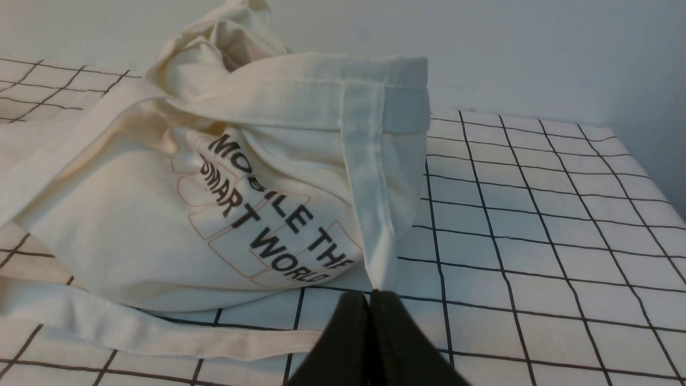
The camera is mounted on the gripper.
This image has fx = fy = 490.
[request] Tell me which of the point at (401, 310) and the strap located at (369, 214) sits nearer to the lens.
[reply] The point at (401, 310).
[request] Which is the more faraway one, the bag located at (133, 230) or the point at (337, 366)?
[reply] The bag located at (133, 230).
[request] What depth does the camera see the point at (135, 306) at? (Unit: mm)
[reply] 289 mm.
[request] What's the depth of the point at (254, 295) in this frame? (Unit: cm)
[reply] 30.0 cm.
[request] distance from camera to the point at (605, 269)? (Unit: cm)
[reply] 36.8 cm.
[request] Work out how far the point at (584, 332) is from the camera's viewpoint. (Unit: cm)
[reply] 31.6 cm.
